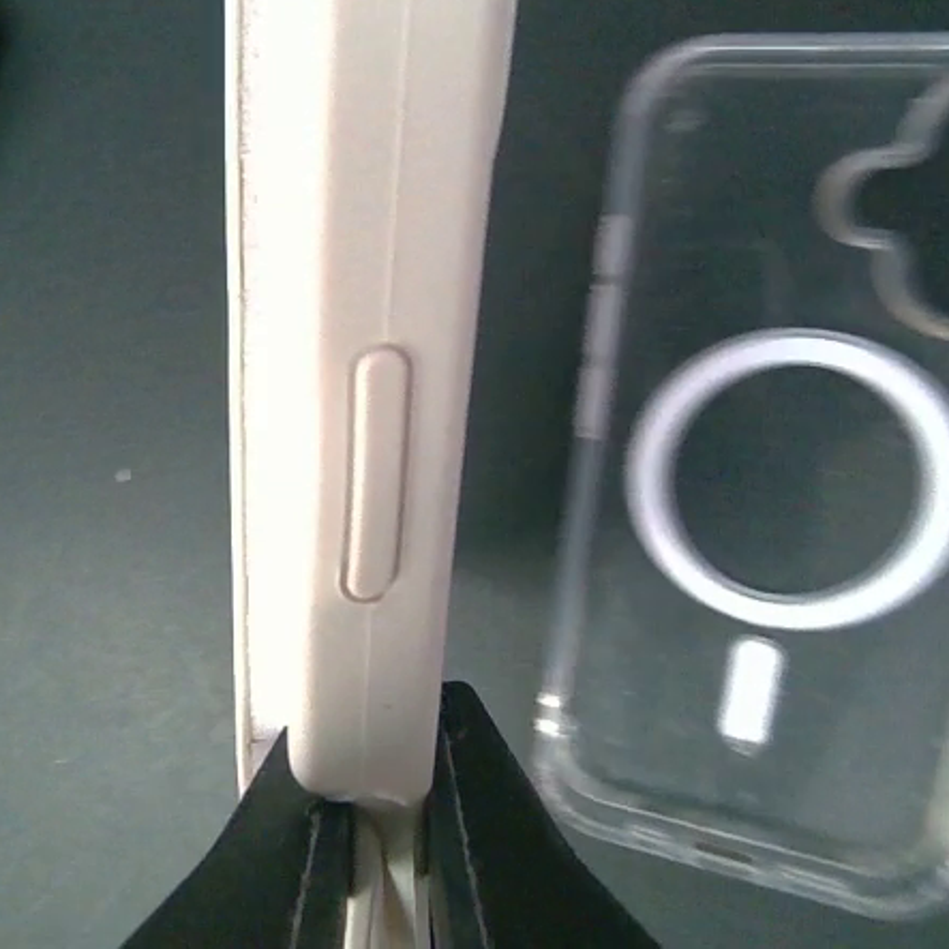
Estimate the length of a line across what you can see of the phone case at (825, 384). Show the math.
True span ~ 15.8 cm
Endpoints: (761, 883), (871, 35)
Span in the image = sqrt((871 - 761)**2 + (883 - 35)**2) = 855 px
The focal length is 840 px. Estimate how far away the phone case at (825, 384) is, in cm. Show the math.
Depth = focal length * true span / span in the image = 840 * 15.8 / 855 = 15.5 cm
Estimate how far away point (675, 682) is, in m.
0.165
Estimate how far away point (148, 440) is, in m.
0.200
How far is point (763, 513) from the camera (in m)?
0.155
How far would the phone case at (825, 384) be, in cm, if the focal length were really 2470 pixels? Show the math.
Depth = focal length * true span / span in the image = 2470 * 15.8 / 855 = 45.6 cm
